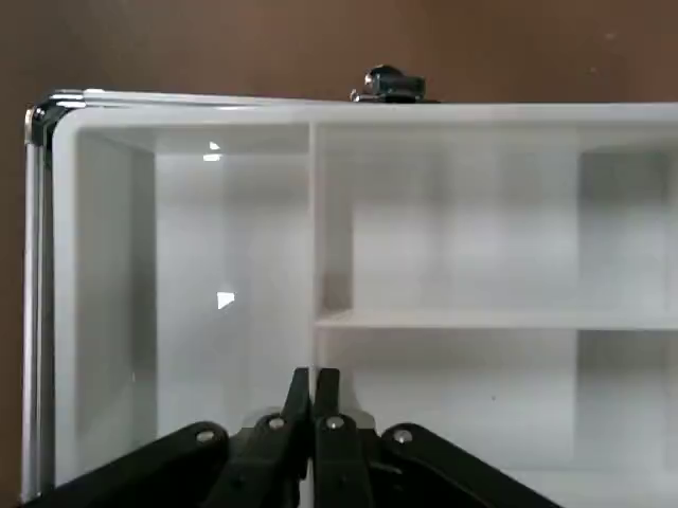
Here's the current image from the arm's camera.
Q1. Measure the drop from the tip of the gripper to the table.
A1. 10.3 cm

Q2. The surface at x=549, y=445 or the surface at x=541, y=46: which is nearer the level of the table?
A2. The surface at x=541, y=46

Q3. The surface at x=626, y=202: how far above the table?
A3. 10.7 cm

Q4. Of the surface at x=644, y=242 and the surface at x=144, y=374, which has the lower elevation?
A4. The surface at x=144, y=374

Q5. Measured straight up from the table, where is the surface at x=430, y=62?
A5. 0.0 cm

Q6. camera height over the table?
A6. 25.9 cm

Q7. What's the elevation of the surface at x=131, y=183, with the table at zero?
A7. 8.9 cm

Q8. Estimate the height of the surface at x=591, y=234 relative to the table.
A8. 10.4 cm

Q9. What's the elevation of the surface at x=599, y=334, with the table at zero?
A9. 10.3 cm

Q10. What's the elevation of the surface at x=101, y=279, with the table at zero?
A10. 10.0 cm

